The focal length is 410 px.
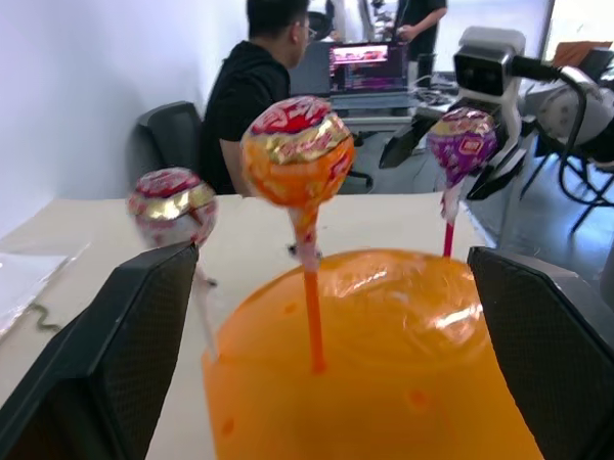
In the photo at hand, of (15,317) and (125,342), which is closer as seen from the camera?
(125,342)

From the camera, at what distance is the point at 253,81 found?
38.23 inches

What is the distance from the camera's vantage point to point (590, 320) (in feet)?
0.21

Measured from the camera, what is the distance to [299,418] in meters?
0.11

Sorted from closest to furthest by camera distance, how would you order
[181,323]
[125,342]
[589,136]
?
[125,342]
[181,323]
[589,136]

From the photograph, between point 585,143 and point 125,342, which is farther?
point 585,143

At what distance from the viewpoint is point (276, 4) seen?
100.4cm

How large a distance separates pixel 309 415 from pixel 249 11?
112.6cm

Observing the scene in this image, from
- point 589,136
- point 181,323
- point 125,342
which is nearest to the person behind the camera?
point 125,342

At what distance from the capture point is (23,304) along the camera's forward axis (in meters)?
0.51

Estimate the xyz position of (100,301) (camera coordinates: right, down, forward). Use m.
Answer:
(-0.035, 0.012, 0.068)

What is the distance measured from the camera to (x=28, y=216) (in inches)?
29.58

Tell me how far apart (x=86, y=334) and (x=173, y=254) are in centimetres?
3.0

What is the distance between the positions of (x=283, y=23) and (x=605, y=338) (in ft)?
3.67

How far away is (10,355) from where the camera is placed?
1.453 ft

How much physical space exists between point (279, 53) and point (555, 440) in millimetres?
1143

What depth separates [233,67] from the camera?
1.01 meters

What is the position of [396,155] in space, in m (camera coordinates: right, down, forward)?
(0.092, -0.076, 0.417)

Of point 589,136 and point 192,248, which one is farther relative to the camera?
point 589,136

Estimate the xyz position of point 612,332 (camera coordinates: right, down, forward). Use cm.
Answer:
(4.7, 1.6, 6.2)

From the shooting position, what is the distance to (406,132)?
41.1 cm

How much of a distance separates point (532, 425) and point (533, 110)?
1.318 feet

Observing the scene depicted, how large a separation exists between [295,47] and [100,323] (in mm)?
1143
